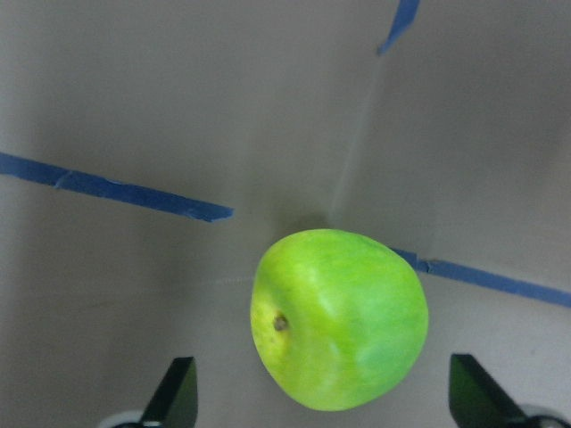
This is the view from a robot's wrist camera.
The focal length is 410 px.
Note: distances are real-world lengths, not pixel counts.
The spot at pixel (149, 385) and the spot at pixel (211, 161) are 0.134 m apart.
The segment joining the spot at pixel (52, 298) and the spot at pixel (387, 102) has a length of 0.202 m.
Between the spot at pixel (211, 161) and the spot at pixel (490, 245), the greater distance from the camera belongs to the spot at pixel (490, 245).
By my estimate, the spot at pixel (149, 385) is 0.237 m from the camera.
